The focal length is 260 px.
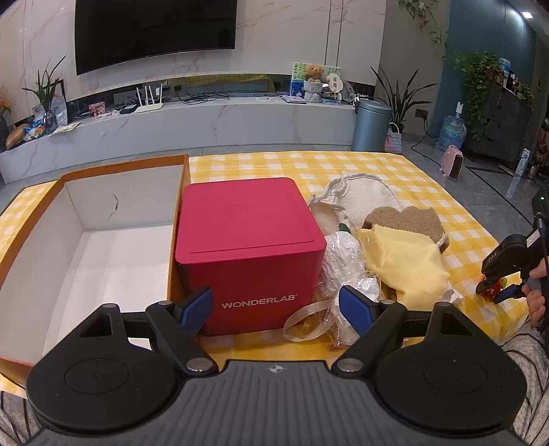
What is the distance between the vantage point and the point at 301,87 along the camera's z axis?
67.66 inches

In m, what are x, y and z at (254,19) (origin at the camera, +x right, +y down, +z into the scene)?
(-0.143, -1.454, 1.346)

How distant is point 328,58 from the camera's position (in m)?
1.63

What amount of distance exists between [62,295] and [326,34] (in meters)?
2.09

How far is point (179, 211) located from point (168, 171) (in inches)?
5.11

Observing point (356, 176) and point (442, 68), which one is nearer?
point (356, 176)

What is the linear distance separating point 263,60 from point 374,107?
853mm

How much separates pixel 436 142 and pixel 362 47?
1303mm

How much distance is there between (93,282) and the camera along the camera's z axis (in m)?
0.28

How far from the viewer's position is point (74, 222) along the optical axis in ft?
1.06

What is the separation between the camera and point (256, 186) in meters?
0.27

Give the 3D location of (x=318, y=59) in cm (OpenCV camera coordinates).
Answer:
(33.1, -128.1, 162.3)

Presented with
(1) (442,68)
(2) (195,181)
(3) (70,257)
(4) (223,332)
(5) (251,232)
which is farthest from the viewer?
(1) (442,68)

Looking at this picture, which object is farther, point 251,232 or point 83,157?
point 83,157

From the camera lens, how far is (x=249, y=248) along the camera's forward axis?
0.649ft

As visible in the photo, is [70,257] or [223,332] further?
[70,257]

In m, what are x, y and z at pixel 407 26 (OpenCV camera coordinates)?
(1.139, -1.750, 1.476)

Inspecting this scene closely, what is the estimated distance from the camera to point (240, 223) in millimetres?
220

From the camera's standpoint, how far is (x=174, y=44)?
1288 mm

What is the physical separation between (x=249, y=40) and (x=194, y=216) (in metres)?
1.80

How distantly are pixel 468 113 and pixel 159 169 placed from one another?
9.792 feet

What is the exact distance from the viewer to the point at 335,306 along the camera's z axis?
8.74 inches

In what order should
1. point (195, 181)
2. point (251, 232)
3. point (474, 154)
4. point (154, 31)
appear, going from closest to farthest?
point (251, 232) < point (195, 181) < point (154, 31) < point (474, 154)
